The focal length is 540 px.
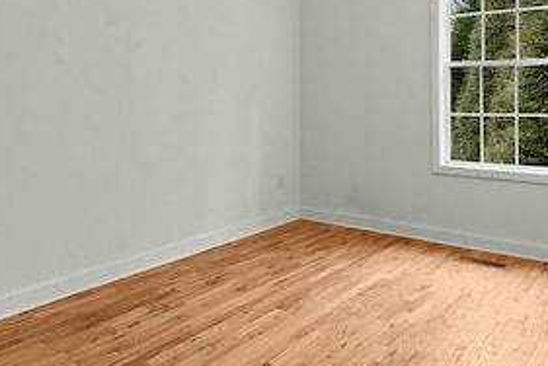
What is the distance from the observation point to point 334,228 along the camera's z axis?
15.8 feet

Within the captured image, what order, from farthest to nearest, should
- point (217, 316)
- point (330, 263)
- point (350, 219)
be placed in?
1. point (350, 219)
2. point (330, 263)
3. point (217, 316)

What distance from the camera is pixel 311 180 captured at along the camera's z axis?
5.10 metres

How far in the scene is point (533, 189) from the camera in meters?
3.84

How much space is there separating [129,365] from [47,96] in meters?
1.56

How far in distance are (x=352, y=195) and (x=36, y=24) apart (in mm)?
2910

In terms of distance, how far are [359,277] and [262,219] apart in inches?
54.4

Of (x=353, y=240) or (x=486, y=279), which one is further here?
(x=353, y=240)

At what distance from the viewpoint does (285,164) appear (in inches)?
196

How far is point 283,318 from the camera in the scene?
301cm

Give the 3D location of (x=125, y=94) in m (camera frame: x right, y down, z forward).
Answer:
(-0.97, -0.60, 3.55)

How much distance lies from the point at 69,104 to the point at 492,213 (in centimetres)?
305

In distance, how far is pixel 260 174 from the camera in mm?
4722

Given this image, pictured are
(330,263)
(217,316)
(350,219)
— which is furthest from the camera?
(350,219)

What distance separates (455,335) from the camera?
2.76 metres

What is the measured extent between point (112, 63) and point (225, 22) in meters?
1.12

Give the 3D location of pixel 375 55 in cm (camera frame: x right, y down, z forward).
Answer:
(88, -111, 451)

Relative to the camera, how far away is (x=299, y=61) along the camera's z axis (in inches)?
196

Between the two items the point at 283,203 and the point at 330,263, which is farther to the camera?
the point at 283,203

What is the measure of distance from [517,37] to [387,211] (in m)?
1.76

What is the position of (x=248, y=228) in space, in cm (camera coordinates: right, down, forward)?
(-20, 35, 464)

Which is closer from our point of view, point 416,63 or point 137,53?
point 137,53

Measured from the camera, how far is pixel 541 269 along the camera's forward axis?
12.1ft
